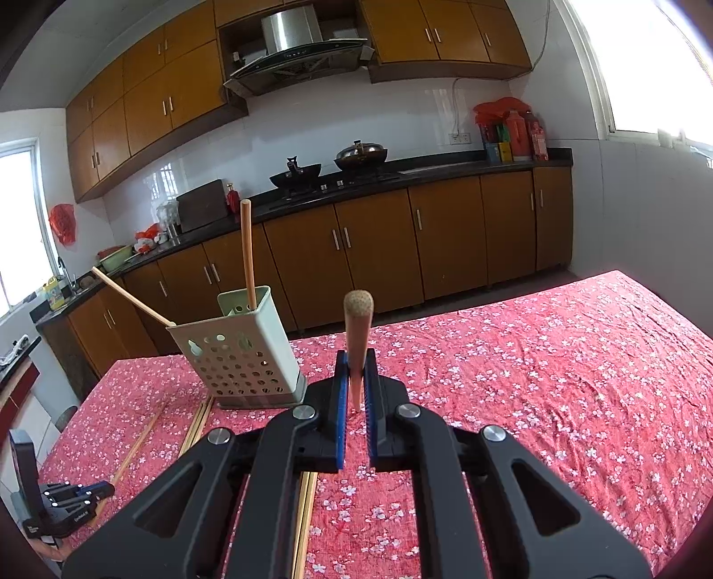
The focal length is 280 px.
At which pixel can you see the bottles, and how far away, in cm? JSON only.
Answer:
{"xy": [513, 134], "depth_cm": 136.2}

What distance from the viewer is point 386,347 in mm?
390

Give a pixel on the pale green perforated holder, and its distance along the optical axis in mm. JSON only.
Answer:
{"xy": [243, 352], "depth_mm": 280}

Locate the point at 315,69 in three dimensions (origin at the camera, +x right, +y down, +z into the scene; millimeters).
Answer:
(-256, -1390, 1311)

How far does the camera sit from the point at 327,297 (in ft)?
5.02

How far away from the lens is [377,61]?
3.941 feet

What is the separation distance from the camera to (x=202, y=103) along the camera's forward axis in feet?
3.85

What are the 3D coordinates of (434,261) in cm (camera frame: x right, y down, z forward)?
(43.3, -15.4, 147.5)

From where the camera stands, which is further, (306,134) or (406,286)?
(306,134)

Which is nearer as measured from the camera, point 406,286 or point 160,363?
point 160,363

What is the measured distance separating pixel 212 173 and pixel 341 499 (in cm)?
210.8

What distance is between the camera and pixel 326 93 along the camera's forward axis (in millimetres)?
1532

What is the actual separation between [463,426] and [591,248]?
1.80 metres

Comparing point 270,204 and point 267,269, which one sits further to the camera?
point 270,204

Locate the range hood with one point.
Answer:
(294, 45)

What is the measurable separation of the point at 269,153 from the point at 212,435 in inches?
77.83

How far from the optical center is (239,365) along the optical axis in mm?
291

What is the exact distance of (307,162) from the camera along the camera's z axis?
67.99 inches

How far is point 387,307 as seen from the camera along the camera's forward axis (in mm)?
1583

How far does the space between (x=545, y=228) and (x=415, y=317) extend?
3.349ft
